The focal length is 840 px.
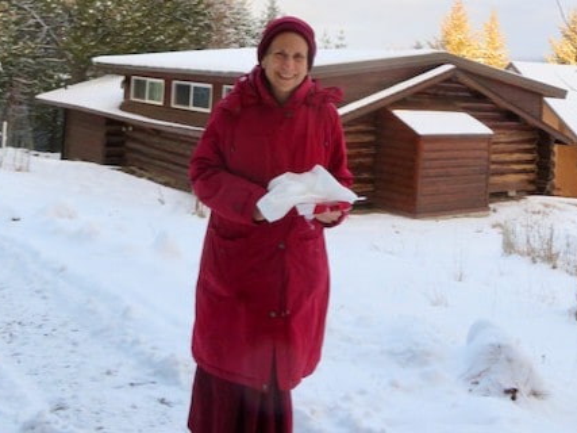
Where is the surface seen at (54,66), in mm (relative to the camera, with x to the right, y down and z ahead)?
(-9507, -6084, 34677)

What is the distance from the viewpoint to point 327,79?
1711 centimetres

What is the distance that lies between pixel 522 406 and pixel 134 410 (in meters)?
2.17

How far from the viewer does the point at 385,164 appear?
1833 cm

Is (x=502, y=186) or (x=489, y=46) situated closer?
(x=502, y=186)

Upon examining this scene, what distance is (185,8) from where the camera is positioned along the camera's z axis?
3526 cm

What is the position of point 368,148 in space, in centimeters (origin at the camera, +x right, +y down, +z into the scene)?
(177, -152, 1851)

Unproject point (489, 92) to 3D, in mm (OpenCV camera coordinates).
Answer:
(4810, -2958, 19778)

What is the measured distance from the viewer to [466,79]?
1916 centimetres

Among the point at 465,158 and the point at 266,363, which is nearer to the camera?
the point at 266,363

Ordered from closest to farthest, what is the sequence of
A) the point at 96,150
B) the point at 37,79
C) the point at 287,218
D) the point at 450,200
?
the point at 287,218 → the point at 450,200 → the point at 96,150 → the point at 37,79

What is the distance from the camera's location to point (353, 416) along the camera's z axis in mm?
4410

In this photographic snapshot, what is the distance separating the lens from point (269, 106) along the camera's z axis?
3226 mm

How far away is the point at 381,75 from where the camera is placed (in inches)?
711

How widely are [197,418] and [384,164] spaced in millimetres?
15268

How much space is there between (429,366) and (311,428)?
1298mm

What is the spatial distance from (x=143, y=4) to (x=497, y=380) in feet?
103

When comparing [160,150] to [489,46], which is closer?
[160,150]

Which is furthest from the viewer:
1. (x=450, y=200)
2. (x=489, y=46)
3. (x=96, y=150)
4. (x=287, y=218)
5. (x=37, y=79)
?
(x=489, y=46)

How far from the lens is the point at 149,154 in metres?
21.6

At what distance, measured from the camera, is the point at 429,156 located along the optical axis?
17456 mm

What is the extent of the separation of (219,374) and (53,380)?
2.06 meters

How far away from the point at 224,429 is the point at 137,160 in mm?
19763
